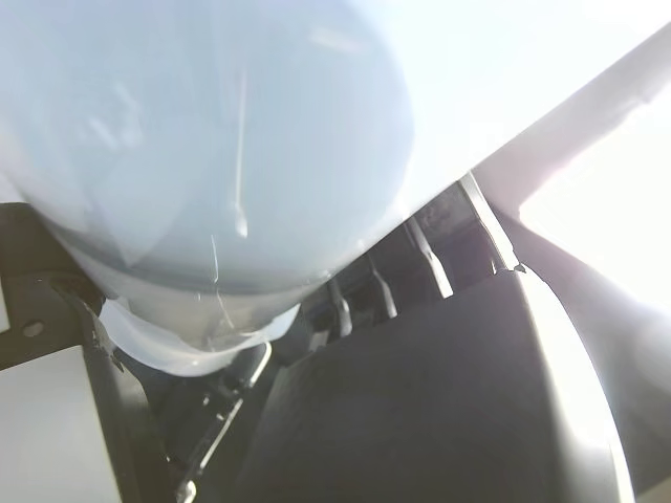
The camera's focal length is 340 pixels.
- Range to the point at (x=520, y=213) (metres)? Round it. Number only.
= 0.45
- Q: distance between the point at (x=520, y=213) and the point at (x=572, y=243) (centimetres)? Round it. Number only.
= 9
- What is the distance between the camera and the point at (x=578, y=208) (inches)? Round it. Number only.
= 17
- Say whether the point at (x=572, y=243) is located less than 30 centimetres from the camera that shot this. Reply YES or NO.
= NO
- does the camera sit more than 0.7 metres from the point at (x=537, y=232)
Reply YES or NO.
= NO
